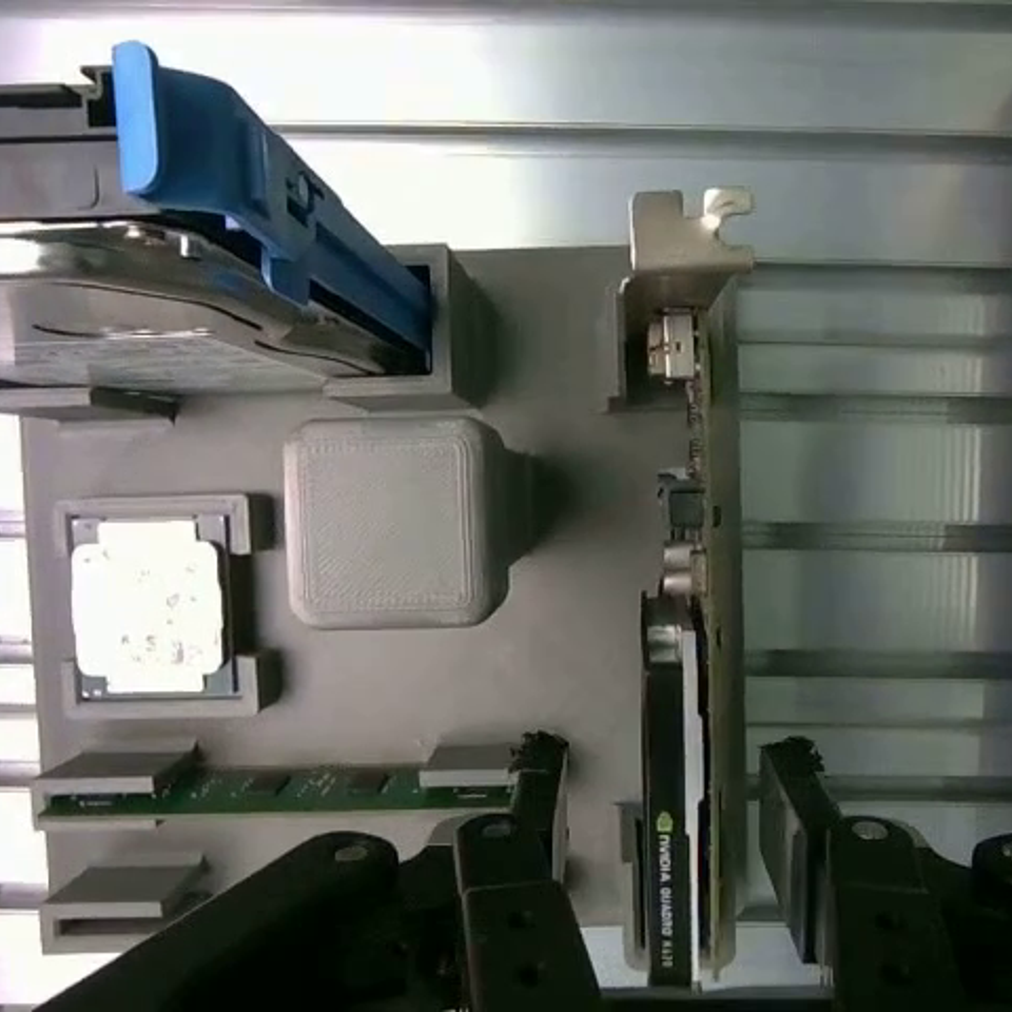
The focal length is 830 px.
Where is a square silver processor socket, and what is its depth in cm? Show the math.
Pixel: (161, 568)
Edges: (162, 498), (172, 715)
Size in pixels = √((172 − 162)² + (715 − 498)²) = 217 px
Actual size ≈ 6.4 cm
Distance = focal length × actual size / size in pixels = 830 × 6.4 / 217 = 24.5 cm
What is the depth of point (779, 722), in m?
0.260
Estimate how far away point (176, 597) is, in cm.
23.8
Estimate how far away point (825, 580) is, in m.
0.258
